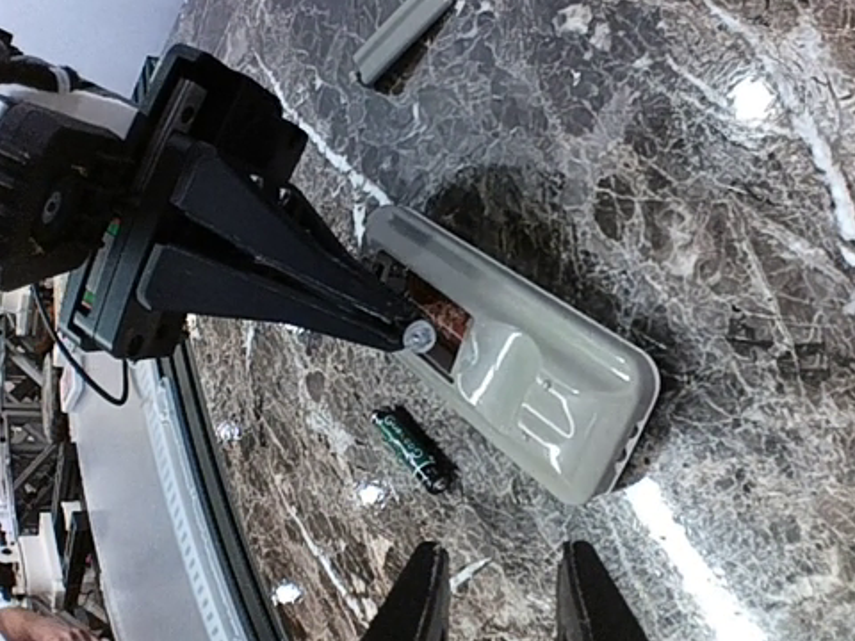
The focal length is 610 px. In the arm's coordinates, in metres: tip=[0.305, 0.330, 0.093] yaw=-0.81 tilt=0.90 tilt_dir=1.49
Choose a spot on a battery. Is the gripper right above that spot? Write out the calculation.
Battery: pixel (415, 447)
Going straight down, the gripper lands at: (695, 484)
Gap right in the image ≈ -0.106 m
Gap up in the image ≈ 0.003 m
Image right, in the arm's axes = (cos(yaw), sin(yaw)) = (cos(-0.81), sin(-0.81)) = (0.689, -0.724)
Image up, in the arm's axes = (-sin(yaw), cos(yaw)) = (0.724, 0.689)
Move = gap right · image right + gap up · image up = -0.106 · (0.689, -0.724) + 0.003 · (0.724, 0.689) = (-0.071, 0.079) m
New position = tip + move = (0.305, 0.330) + (-0.071, 0.079) = (0.234, 0.409) m
Length of the move = √((-0.071)² + 0.079²) = 0.106 m
Lined up (within 0.02 m)? 0.106 ≥ 0.02, so no
